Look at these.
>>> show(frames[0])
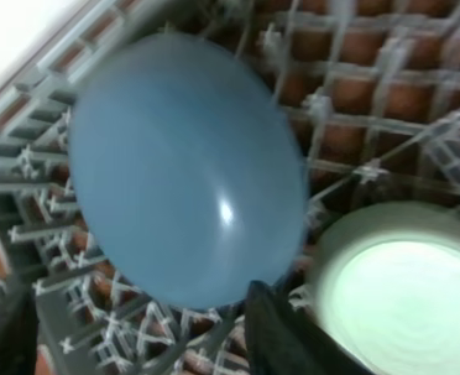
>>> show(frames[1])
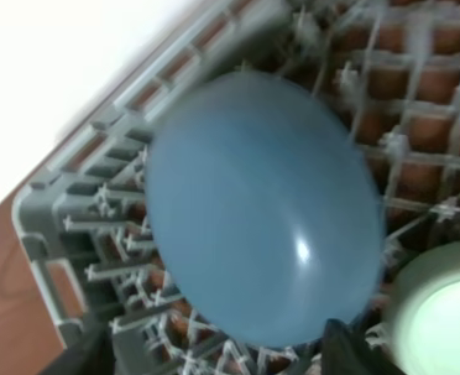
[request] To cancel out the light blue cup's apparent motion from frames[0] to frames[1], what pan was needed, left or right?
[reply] Right.
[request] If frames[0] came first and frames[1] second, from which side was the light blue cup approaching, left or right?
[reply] Left.
